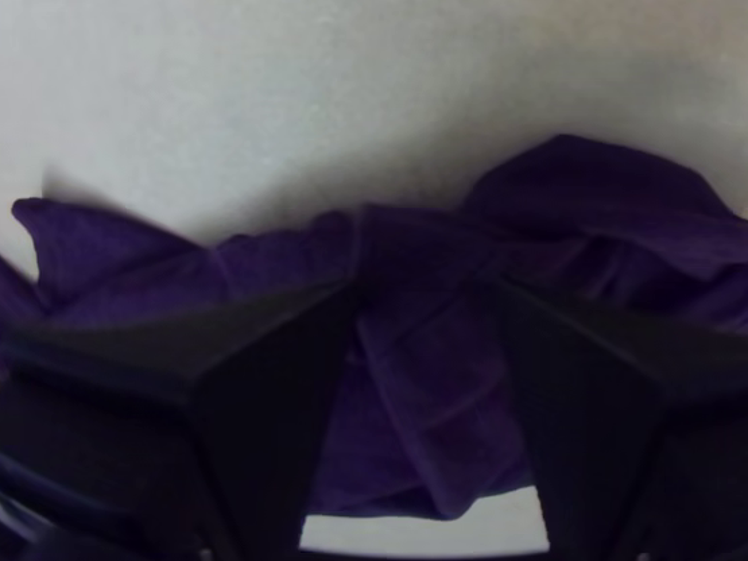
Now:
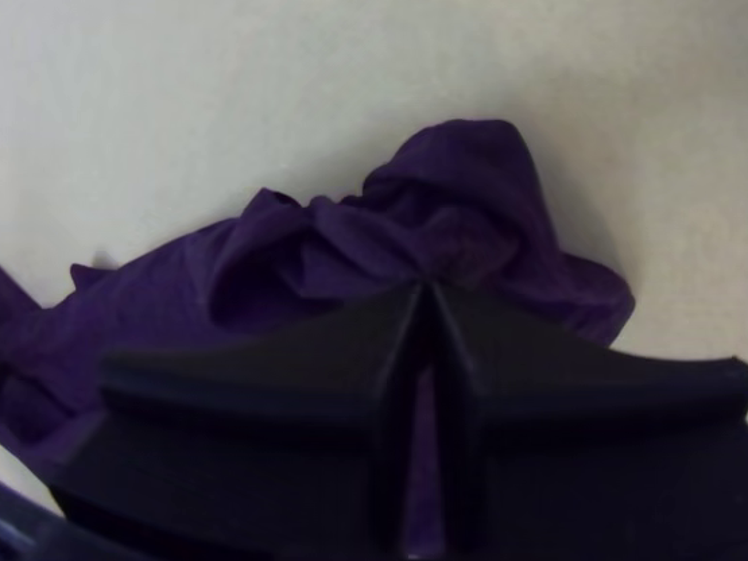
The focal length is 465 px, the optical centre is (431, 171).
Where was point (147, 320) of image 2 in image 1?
[130, 259]
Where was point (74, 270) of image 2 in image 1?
[23, 210]
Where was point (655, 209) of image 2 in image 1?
out of view
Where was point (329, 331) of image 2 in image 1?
on the gripper
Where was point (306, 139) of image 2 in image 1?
out of view
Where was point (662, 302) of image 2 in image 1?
out of view
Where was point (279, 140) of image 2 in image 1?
out of view
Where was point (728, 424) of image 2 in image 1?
on the gripper
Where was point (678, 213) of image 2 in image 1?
out of view
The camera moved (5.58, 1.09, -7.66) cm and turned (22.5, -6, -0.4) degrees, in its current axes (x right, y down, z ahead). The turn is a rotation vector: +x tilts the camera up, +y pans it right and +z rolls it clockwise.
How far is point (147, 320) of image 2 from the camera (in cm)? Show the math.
Same point in image 1: (130, 259)
Lens distortion: too large to triangulate
Depth by eye ≈ 22.5 cm
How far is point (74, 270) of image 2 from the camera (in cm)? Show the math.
Same point in image 1: (23, 210)
Lens distortion: too large to triangulate
Depth by eye ≈ 23.5 cm
